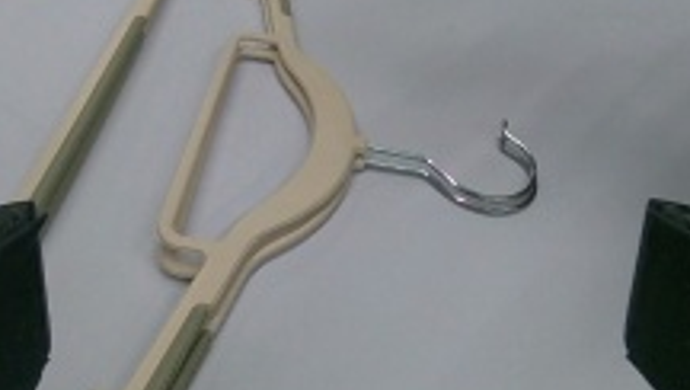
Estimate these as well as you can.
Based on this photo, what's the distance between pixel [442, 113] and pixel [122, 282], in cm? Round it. That's roughly 18 cm.
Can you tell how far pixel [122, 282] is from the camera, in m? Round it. The depth is 0.25 m.
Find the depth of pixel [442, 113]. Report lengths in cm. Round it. I'd say 35 cm.
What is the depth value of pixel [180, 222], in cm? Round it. It's 27 cm away.
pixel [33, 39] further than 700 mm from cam no
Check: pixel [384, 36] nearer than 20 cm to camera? no
